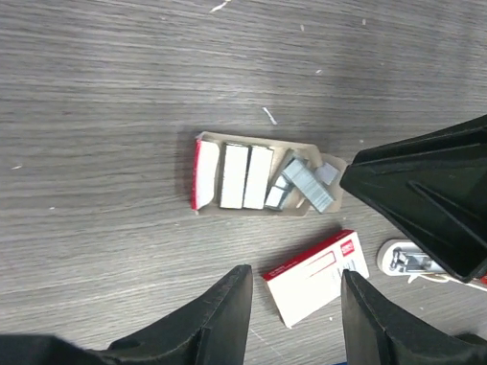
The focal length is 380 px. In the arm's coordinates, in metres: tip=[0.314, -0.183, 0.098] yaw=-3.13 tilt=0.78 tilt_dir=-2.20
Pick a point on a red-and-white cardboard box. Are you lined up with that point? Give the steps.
Red-and-white cardboard box: pixel (305, 283)
Going straight down, the gripper lands at: (223, 225)
Gap right in the picture ≈ 0.047 m
Gap up in the picture ≈ -0.041 m
Picture right, in the arm's axes = (cos(yaw), sin(yaw)) = (cos(-3.13), sin(-3.13)) = (-1.000, -0.012)
Picture up, in the arm's axes = (-sin(yaw), cos(yaw)) = (0.012, -1.000)
Move = gap right × picture right + gap up × picture up = 0.047 × (-1.000, -0.012) + (-0.041) × (0.012, -1.000) = (-0.047, 0.040) m
Target = tip + move = (0.314, -0.183) + (-0.047, 0.040) = (0.267, -0.143) m
Length of the move = √((-0.047)² + 0.040²) = 0.062 m
Lined up (within 0.02 m)? 0.062 ≥ 0.02, so no
